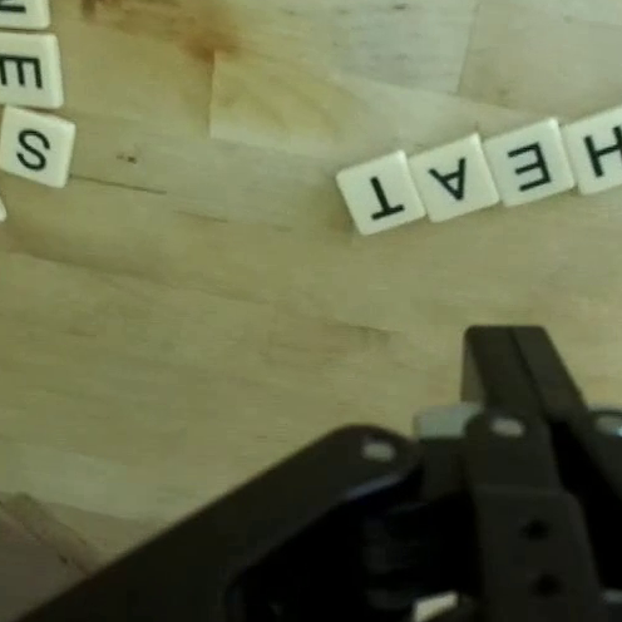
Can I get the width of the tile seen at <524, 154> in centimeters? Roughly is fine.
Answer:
2 centimeters
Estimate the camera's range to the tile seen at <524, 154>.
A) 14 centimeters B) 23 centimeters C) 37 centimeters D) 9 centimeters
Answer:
B) 23 centimeters
